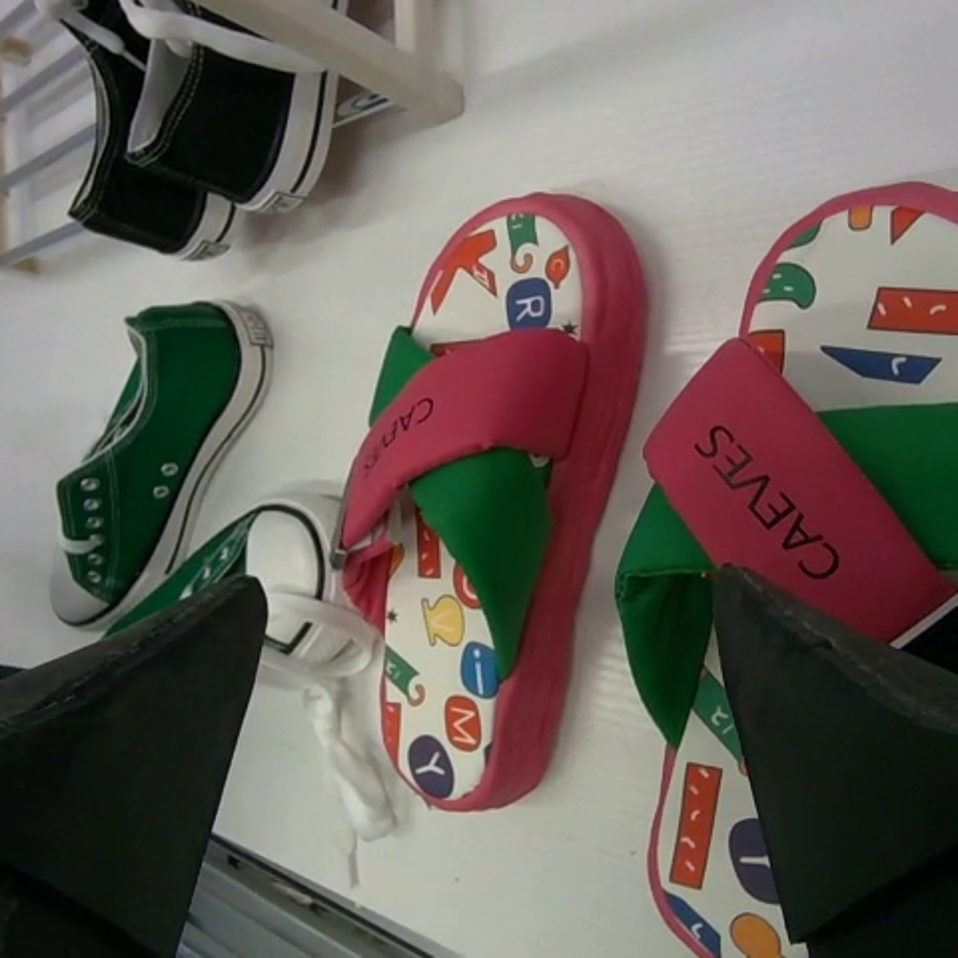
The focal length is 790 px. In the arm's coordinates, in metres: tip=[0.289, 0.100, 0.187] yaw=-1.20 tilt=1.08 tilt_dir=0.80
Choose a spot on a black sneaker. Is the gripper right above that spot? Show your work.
Black sneaker: at (234, 120)
Going straight down, the gripper lands at: (662, 568)
Error right in the image ≈ -0.199 m
Error up in the image ≈ 0.187 m
Image right, in the arm's axes = (cos(yaw), sin(yaw)) = (cos(-1.20), sin(-1.20)) = (0.362, -0.932)
Image up, in the arm's axes = (-sin(yaw), cos(yaw)) = (0.932, 0.362)
Move = error right * image right + error up * image up = -0.199 * (0.362, -0.932) + 0.187 * (0.932, 0.362) = (0.102, 0.253) m
Goal = tip + move = (0.289, 0.100) + (0.102, 0.253) = (0.391, 0.353) m
Distance to move = sqrt(0.102^2 + 0.253^2) = 0.273 m
Lined up (within 0.02 m)? 0.273 >= 0.02, so no
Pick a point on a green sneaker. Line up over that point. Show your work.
Green sneaker: at (194, 390)
Going straight down, the gripper lands at: (662, 568)
Error right in the image ≈ -0.296 m
Error up in the image ≈ 0.087 m
Image right, in the arm's axes = (cos(yaw), sin(yaw)) = (cos(-1.20), sin(-1.20)) = (0.362, -0.932)
Image up, in the arm's axes = (-sin(yaw), cos(yaw)) = (0.932, 0.362)
Move = error right * image right + error up * image up = -0.296 * (0.362, -0.932) + 0.087 * (0.932, 0.362) = (-0.026, 0.307) m
Goal = tip + move = (0.289, 0.100) + (-0.026, 0.307) = (0.263, 0.407) m
Distance to move = sqrt((-0.026)^2 + 0.307^2) = 0.308 m
Already lined up (within 0.02 m)? 0.308 >= 0.02, so no
